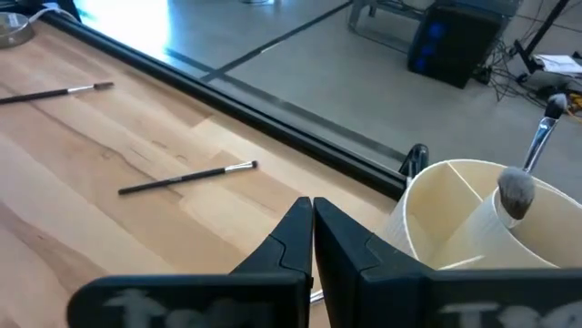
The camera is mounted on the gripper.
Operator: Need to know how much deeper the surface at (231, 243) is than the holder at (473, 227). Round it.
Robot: around 3 inches
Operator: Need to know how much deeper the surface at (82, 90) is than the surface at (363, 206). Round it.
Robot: around 4 inches
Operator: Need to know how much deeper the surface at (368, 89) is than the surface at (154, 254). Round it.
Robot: around 73 inches
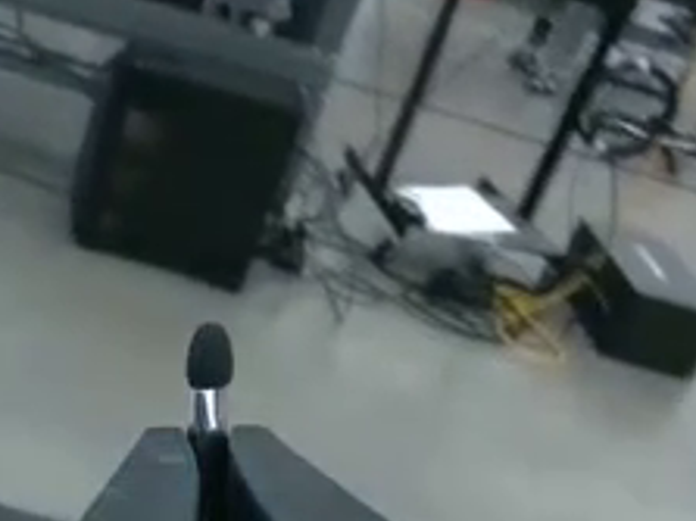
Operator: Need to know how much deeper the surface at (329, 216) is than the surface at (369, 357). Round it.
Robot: around 26 inches
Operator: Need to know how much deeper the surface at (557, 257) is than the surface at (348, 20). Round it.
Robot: around 17 inches
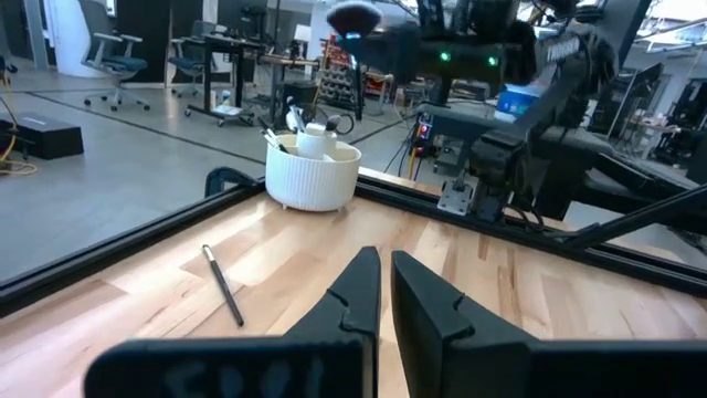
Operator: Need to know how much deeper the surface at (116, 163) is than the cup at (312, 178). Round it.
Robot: around 86 inches
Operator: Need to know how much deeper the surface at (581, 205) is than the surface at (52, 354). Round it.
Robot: around 24 inches
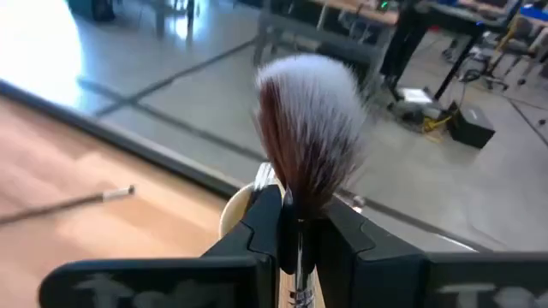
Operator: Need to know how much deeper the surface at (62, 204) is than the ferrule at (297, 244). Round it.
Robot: around 10 inches
